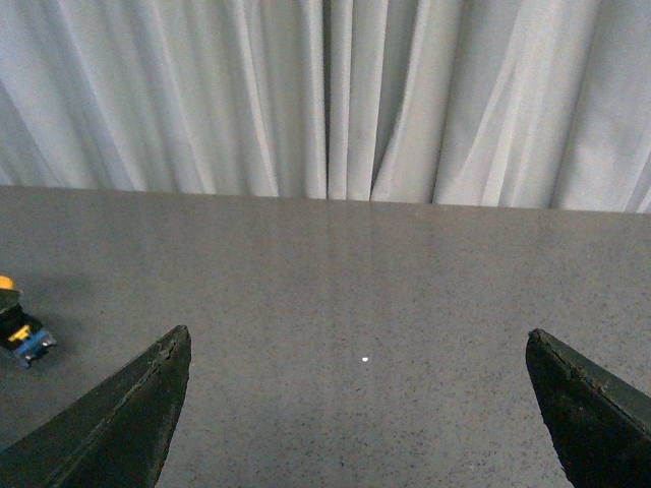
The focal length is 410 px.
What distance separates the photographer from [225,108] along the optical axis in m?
0.657

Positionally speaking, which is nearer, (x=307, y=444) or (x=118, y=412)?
(x=118, y=412)

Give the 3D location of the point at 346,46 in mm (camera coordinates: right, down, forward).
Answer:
(27, -271, 538)

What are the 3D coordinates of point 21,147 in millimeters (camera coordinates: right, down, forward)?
(-558, -186, 737)

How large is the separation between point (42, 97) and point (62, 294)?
413 mm

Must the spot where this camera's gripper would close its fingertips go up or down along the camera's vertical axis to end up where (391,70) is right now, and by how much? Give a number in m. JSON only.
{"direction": "up", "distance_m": 0.268}

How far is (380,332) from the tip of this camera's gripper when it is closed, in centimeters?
33.2

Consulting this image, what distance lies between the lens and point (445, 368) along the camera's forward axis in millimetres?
379

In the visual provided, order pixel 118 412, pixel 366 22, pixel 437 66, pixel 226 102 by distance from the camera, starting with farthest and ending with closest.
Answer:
pixel 226 102 → pixel 437 66 → pixel 366 22 → pixel 118 412

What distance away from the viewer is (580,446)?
8.0 centimetres

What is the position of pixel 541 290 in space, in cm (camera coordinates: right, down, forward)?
(25.3, 4.9, 47.3)

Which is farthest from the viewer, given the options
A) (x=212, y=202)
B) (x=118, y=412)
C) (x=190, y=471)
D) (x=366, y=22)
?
(x=212, y=202)

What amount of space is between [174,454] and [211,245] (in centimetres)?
31.6

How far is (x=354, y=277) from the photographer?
50.7cm

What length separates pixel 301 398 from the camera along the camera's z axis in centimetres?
35.6

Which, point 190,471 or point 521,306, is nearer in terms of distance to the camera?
point 190,471

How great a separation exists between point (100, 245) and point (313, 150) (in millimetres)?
351

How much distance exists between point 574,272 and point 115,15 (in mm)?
740

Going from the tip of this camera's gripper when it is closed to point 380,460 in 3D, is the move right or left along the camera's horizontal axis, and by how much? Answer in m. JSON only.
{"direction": "right", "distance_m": 0.034}

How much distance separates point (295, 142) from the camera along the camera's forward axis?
0.669 meters

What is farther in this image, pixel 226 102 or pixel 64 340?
pixel 226 102

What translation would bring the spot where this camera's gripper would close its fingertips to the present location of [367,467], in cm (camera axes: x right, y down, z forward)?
(2.4, 14.2, 20.3)

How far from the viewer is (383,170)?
25.23 inches

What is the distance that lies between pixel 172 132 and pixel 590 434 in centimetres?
71.7

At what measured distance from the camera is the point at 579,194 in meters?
0.605

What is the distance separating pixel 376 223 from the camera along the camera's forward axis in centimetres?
62.0

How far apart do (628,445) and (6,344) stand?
429 mm
